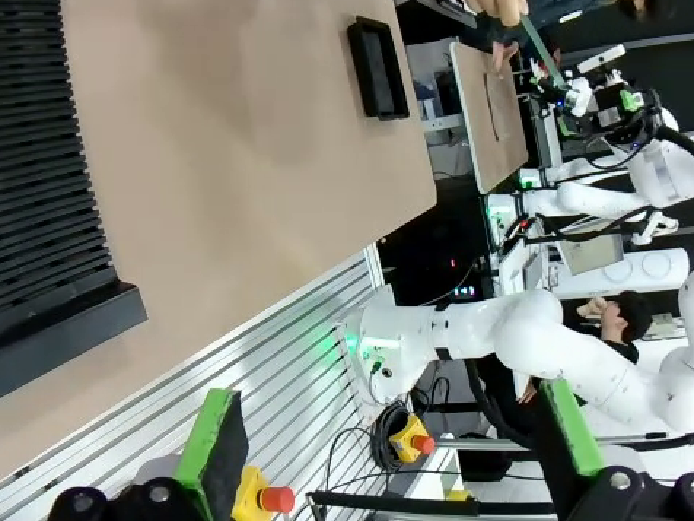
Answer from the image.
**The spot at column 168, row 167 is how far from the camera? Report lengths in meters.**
It's roughly 0.505 m from the lens.

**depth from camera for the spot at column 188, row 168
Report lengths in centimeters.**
The depth is 52.8 cm.

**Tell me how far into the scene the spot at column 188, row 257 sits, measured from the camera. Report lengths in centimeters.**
It's roughly 51.8 cm from the lens.

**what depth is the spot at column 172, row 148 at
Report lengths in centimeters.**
Somewhere near 50.9 cm.

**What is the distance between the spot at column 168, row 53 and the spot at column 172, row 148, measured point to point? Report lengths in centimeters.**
Roughly 10.5 cm in a straight line.

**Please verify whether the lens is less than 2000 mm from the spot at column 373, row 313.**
Yes.

